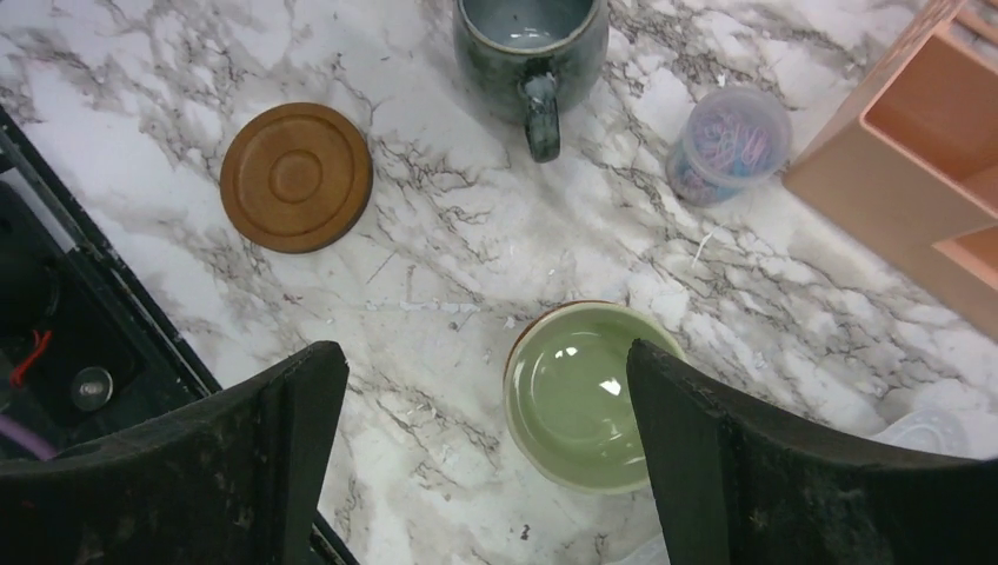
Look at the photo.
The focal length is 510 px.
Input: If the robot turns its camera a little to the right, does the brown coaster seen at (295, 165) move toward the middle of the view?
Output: no
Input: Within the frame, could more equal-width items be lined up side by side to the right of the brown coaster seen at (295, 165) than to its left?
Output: yes
